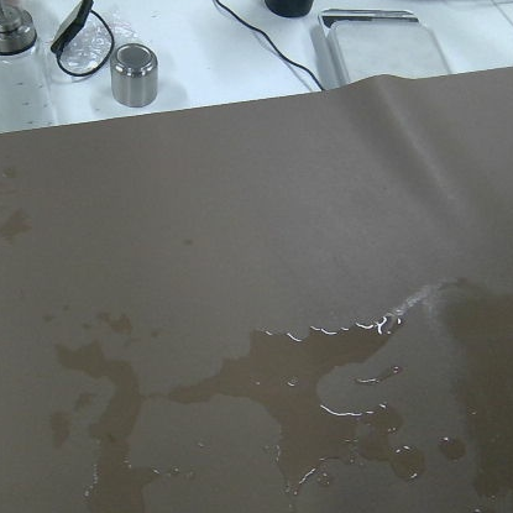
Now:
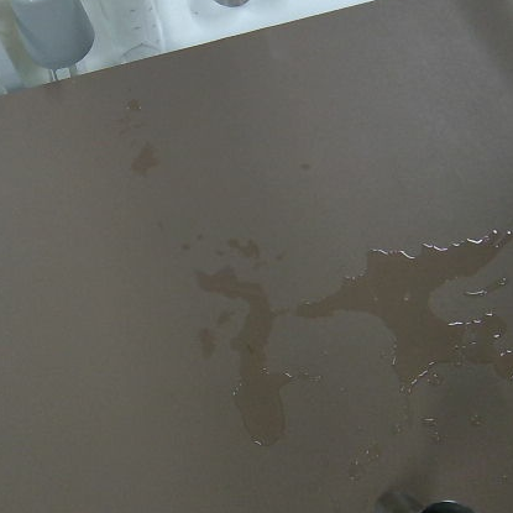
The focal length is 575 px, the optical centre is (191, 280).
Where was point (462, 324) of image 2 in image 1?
[354, 415]
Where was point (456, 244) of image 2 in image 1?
[345, 328]
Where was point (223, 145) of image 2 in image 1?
[102, 216]
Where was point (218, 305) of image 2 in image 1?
[78, 386]
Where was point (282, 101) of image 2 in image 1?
[168, 179]
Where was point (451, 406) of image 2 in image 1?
[344, 511]
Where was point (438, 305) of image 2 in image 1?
[327, 393]
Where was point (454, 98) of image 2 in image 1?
[340, 188]
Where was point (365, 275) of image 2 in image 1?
[248, 357]
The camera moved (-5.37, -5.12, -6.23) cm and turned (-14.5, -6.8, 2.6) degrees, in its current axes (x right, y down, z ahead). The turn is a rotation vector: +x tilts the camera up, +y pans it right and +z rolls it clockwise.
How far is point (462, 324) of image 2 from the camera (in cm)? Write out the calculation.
Same point in image 1: (354, 415)
Lens distortion: small
Without the rotation = (354, 415) rotated by (14.5, 6.8, -2.6) degrees = (429, 260)
Shift in y = 260 - 324 = -64 px
Pixels from centre = 260 - 280 = -20 px
Depth = (focal length * move down - pixels from centre * move ahead) / shift = (575 * (-5.12) - (-20) * (-6.23)) / (-64) = (-2944 - 124.6) / (-64) = -3068.6 / (-64) = 47.9 cm
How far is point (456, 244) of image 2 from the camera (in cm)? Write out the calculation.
Same point in image 1: (345, 328)
Lens distortion: small
Without the rotation = (345, 328) rotated by (14.5, 6.8, -2.6) degrees = (423, 171)
Shift in y = 171 - 244 = -73 px
Pixels from centre = 171 - 280 = -109 px
Depth = (focal length * move down - pixels from centre * move ahead) / shift = (575 * (-5.12) - (-109) * (-6.23)) / (-73) = (-2944 - 679.07) / (-73) = -3623.07 / (-73) = 49.6 cm
